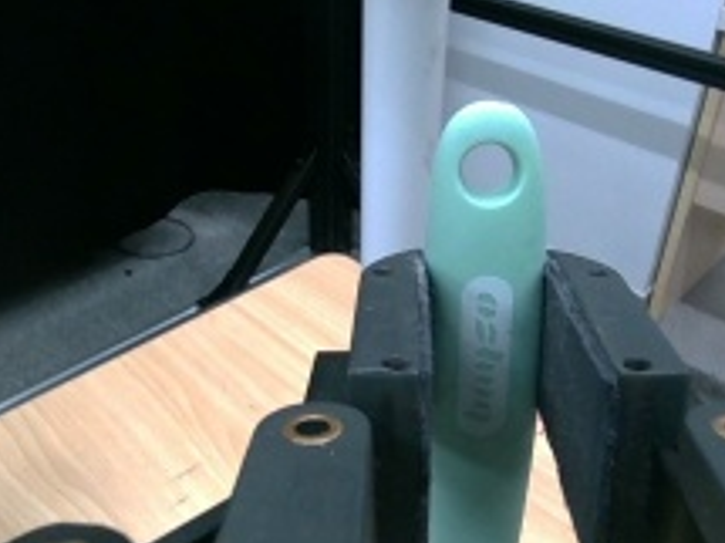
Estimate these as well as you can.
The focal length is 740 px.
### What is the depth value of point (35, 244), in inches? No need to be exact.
64 in

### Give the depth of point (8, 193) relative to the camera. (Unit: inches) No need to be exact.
60 in

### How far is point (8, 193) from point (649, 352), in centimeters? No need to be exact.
162 cm

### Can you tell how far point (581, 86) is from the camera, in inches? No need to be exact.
59 in

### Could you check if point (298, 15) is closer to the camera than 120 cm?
no

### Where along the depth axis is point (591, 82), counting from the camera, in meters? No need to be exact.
1.48 m

